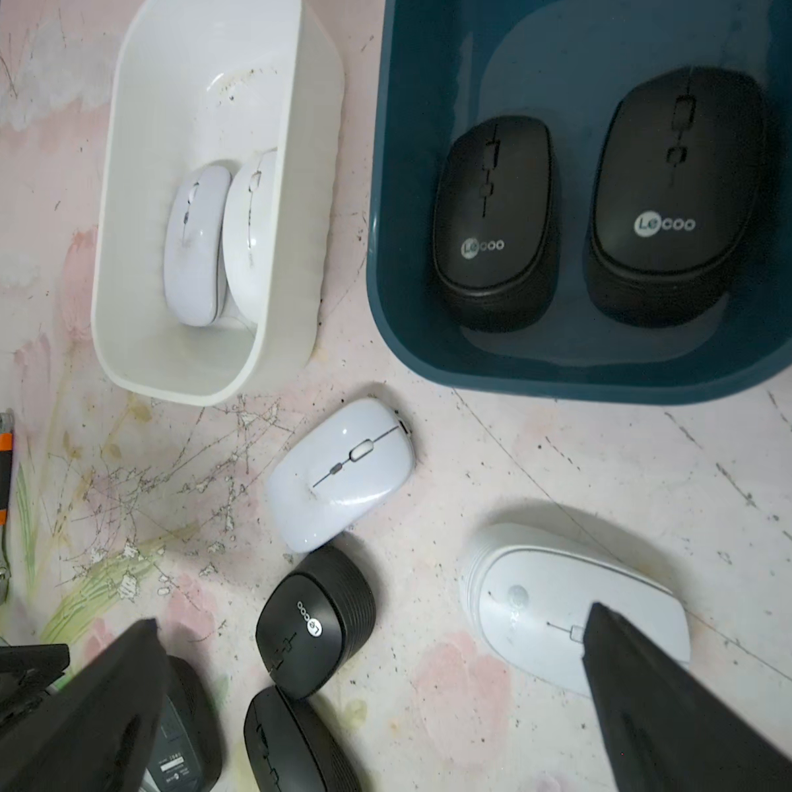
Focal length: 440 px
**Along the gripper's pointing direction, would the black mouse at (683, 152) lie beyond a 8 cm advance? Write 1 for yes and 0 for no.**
1

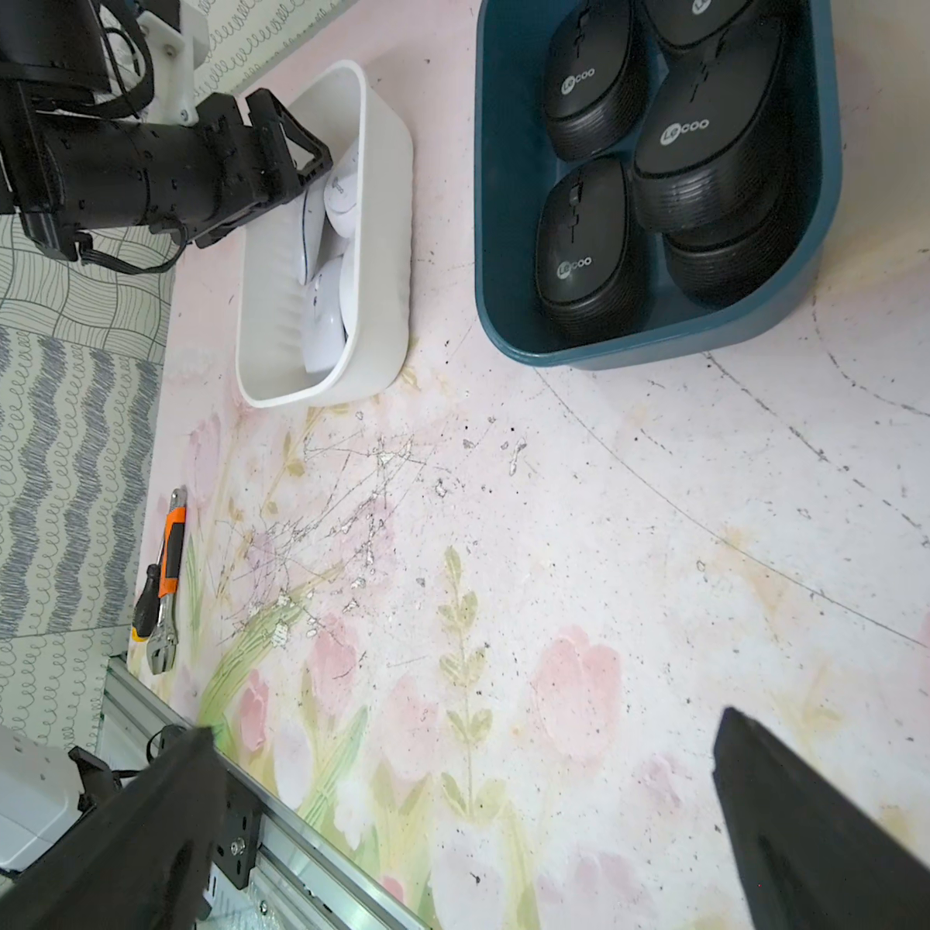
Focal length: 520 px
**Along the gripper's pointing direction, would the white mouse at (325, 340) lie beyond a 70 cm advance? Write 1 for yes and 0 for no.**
0

